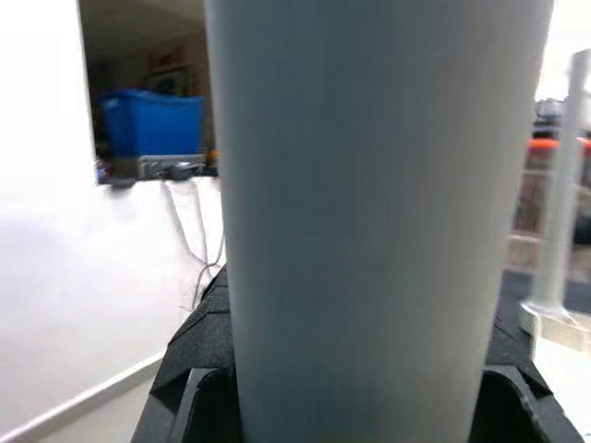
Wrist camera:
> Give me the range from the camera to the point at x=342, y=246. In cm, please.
~5.0 cm.
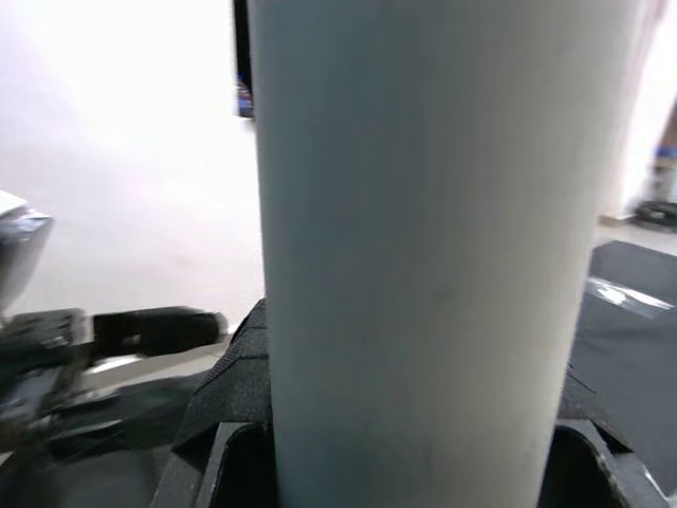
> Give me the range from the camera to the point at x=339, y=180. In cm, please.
~4.8 cm.
